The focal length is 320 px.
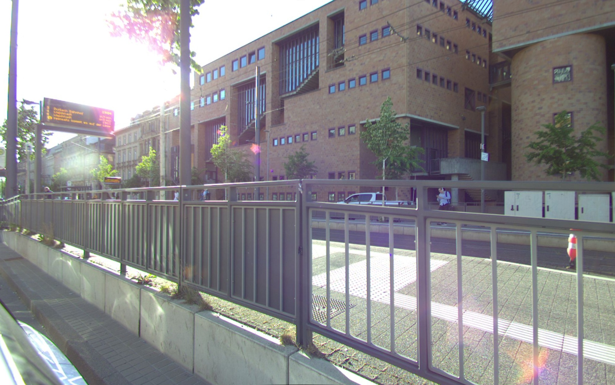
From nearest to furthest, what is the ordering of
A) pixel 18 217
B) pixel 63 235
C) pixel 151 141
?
1. pixel 63 235
2. pixel 18 217
3. pixel 151 141

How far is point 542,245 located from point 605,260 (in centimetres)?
202

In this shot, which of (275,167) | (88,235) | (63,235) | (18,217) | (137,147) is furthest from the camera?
(137,147)

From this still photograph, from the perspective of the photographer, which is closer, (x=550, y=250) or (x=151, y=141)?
(x=550, y=250)

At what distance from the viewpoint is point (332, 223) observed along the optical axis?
45.4ft

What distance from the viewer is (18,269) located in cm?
617

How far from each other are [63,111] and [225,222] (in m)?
11.3

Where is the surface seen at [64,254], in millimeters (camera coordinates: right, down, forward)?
(-3621, 935, 4863)

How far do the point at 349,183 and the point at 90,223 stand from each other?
27.7 m

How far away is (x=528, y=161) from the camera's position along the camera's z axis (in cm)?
2470

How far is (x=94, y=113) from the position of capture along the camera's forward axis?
28.8ft

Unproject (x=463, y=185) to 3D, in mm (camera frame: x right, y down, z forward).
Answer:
(15972, -587, 31864)

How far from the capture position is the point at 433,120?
97.6 feet

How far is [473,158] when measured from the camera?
3663cm

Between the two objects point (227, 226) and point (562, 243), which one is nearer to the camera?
point (562, 243)

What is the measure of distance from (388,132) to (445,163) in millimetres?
18355

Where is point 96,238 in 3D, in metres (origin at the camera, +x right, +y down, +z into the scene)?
(-2.82, 0.62, 4.37)

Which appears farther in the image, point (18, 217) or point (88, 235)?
point (18, 217)

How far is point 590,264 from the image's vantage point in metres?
6.53

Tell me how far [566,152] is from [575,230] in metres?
11.2

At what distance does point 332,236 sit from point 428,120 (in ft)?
71.9

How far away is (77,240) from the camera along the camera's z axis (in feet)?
15.9

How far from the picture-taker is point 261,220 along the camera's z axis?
1682cm
